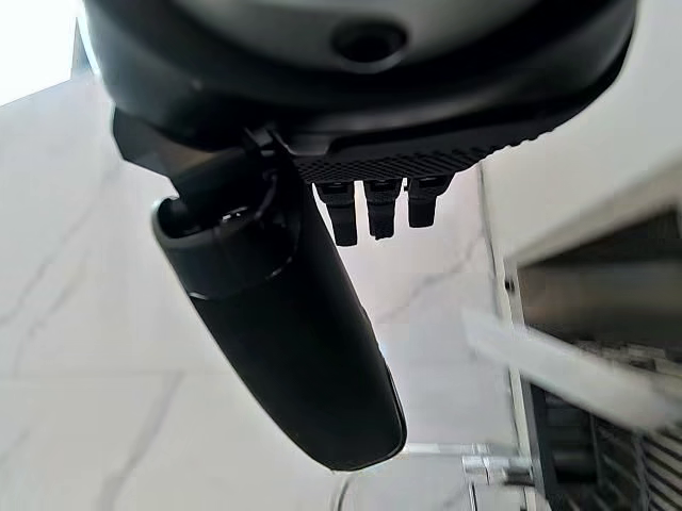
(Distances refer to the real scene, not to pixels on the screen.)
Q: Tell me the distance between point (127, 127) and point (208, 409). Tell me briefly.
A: I'd say 0.659 meters.
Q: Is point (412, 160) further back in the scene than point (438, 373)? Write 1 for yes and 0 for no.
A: 0
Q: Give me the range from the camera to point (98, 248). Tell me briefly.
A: Point (98, 248) sits about 0.714 meters away.
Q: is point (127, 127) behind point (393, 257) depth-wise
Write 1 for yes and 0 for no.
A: 0
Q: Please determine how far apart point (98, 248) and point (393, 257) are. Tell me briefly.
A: My estimate is 0.644 meters.
